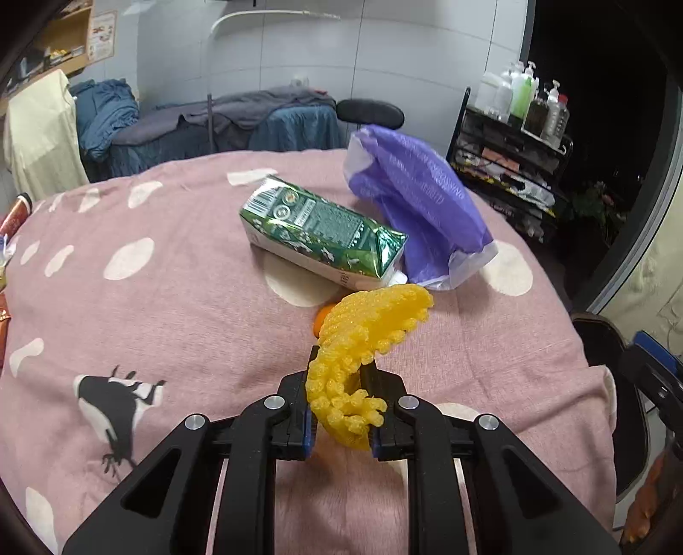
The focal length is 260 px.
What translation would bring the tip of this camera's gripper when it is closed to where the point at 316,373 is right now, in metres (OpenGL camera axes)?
(-0.008, 0.008, 0.053)

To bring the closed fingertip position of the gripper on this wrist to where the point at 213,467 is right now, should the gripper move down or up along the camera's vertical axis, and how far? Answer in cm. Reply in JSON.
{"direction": "down", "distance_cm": 1.8}

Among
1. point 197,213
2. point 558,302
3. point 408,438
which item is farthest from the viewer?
point 197,213

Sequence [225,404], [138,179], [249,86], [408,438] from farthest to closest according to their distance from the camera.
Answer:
1. [249,86]
2. [138,179]
3. [225,404]
4. [408,438]

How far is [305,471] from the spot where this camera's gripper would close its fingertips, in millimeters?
64

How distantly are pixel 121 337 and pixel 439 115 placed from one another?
129.5 cm

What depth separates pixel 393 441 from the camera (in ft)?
0.21

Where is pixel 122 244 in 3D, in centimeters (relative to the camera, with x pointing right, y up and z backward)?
(-26.4, 5.1, -23.0)

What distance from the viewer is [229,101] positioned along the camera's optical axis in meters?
0.70

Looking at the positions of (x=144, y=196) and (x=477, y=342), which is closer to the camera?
(x=477, y=342)

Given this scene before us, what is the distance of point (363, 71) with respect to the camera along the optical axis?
3.062 feet

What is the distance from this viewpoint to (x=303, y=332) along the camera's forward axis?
0.19 metres

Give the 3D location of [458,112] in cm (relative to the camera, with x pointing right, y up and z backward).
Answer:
(51.5, 77.7, -89.8)

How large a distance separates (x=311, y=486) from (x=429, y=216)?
0.20 metres

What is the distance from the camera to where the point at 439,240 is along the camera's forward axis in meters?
0.20

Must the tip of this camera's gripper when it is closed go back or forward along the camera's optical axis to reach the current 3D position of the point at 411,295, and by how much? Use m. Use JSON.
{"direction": "back", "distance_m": 0.037}

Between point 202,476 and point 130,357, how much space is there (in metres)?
0.14

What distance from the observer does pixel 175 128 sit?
0.69m

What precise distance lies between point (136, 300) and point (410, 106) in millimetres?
1263

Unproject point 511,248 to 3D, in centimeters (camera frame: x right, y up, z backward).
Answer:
(18.1, 4.2, -23.7)

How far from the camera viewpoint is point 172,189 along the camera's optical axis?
302mm

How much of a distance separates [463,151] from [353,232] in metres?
0.60

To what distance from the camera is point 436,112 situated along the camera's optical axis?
941 mm

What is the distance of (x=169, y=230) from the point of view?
23.8 centimetres

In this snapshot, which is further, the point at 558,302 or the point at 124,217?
the point at 124,217

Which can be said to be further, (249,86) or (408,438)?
(249,86)

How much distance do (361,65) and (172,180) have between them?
3.669ft
